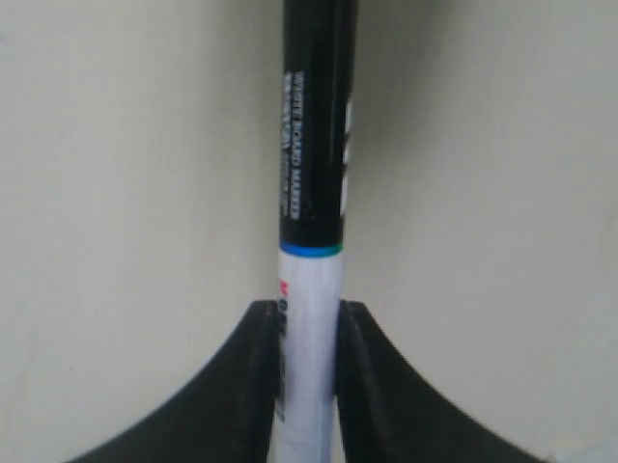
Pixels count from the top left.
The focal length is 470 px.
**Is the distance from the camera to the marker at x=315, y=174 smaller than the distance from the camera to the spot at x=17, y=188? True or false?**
True.

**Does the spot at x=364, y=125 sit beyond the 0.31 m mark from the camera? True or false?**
False.

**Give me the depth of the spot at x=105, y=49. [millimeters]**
The camera is separated from the spot at x=105, y=49 by 121 mm.

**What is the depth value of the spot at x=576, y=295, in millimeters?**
The camera is separated from the spot at x=576, y=295 by 161 mm.

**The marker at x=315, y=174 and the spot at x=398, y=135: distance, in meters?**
Taking depth into account, the marker at x=315, y=174 and the spot at x=398, y=135 are 0.05 m apart.

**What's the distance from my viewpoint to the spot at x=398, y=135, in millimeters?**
The estimated depth of the spot at x=398, y=135 from the camera is 134 mm.

